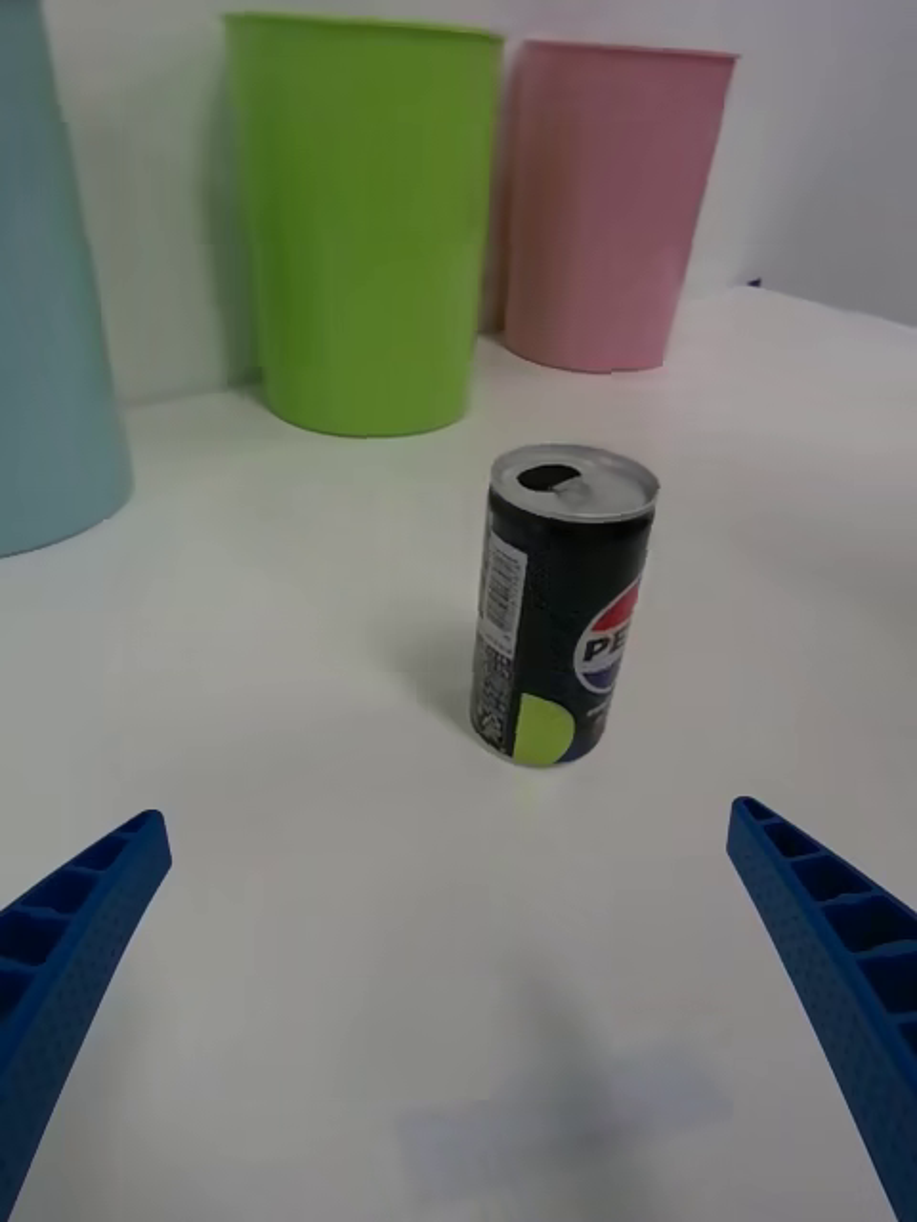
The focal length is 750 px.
1. Am I right that the lime green bin located at (360, 222) is wider than 6.2 cm? Answer yes or no.
Yes
2. Measure the width of the small aluminum can located at (562, 604) from the image. (Unit: cm) No need to be exact.
5
3. Is the pink bin located at (608, 207)'s width under 30 cm? Answer yes or no.
Yes
4. Tell me how far it is between the light blue bin located at (48, 323) and the lime green bin located at (360, 222). (Unit: cm) No need to be exact.
18
5. Please tell me how long the small aluminum can located at (562, 604) is. (Unit: cm) No need to be exact.
11
